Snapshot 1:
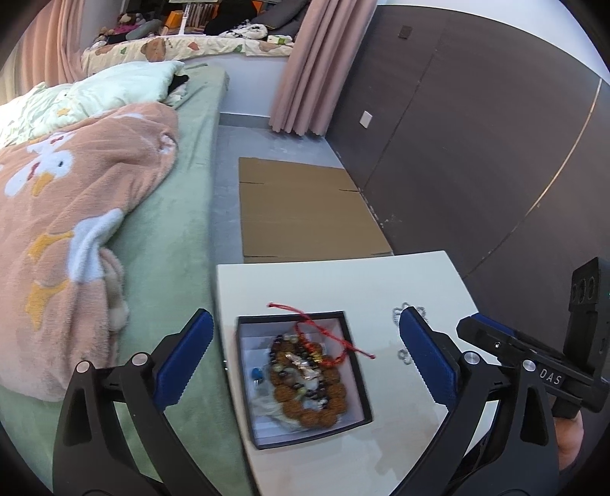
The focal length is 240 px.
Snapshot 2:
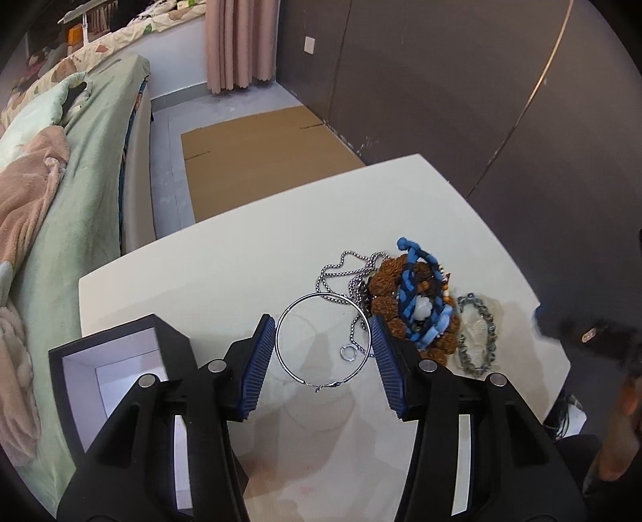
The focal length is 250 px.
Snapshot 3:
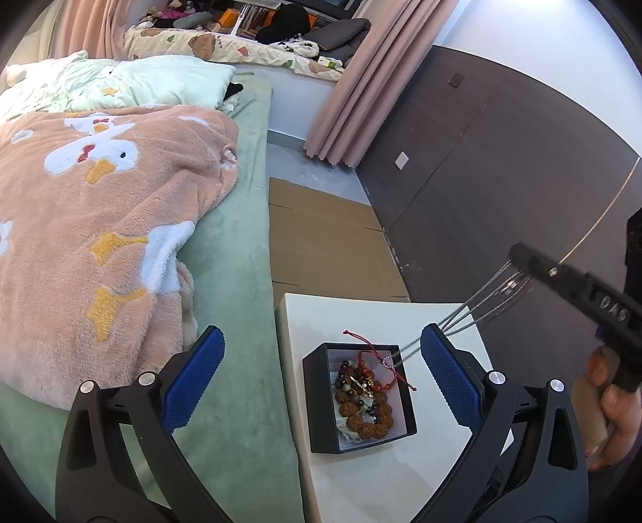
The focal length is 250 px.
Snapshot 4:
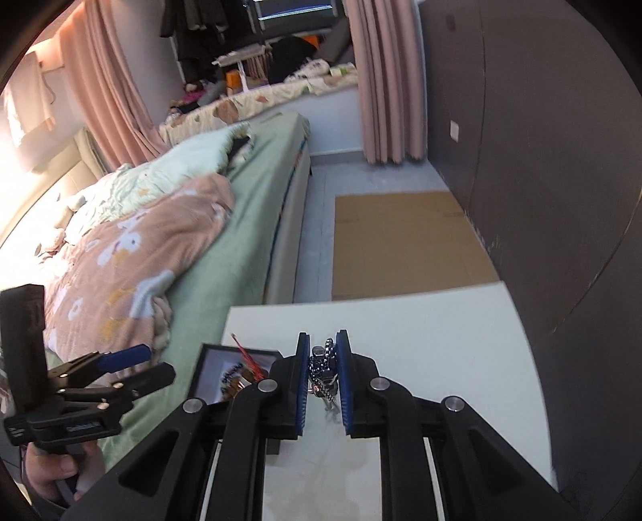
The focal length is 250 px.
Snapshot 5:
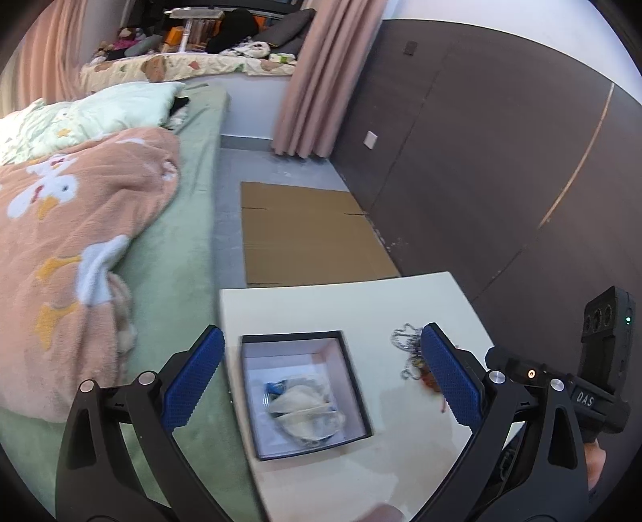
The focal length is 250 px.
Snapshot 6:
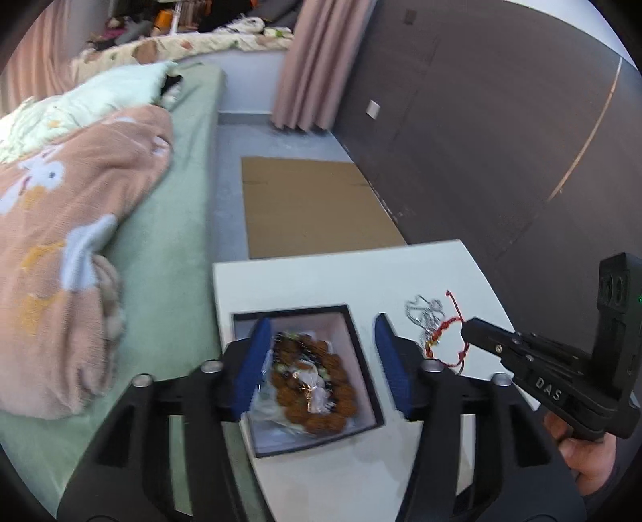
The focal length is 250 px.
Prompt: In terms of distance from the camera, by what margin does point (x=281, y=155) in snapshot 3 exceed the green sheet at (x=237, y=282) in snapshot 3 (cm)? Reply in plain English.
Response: Just about 122.8 centimetres.

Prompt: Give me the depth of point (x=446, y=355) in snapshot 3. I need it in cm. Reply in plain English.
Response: Maybe 8.4 centimetres.

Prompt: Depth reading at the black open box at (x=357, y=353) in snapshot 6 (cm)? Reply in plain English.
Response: It's about 20.4 centimetres away.

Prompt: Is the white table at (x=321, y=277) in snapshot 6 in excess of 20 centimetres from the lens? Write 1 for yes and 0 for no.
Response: 1

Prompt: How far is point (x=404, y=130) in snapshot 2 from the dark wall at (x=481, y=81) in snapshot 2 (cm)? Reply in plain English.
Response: They're about 33.9 centimetres apart.

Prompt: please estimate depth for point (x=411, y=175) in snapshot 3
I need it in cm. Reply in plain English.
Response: Maybe 126.9 centimetres.

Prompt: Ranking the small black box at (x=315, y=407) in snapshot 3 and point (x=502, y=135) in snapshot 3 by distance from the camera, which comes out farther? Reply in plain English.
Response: Point (x=502, y=135) in snapshot 3.

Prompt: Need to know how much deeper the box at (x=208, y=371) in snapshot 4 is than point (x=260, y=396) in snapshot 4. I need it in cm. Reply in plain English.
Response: The gap is 20.2 centimetres.

